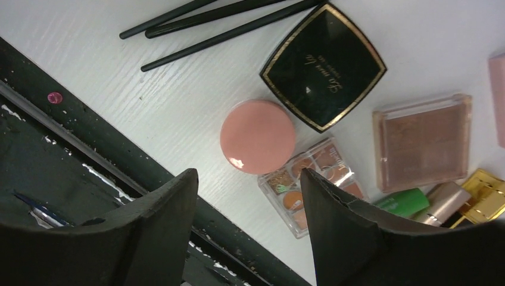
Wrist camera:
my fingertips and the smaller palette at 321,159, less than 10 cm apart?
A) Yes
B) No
A
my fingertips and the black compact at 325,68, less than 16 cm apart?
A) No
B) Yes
B
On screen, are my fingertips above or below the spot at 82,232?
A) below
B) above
B
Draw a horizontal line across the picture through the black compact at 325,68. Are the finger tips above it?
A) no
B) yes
A
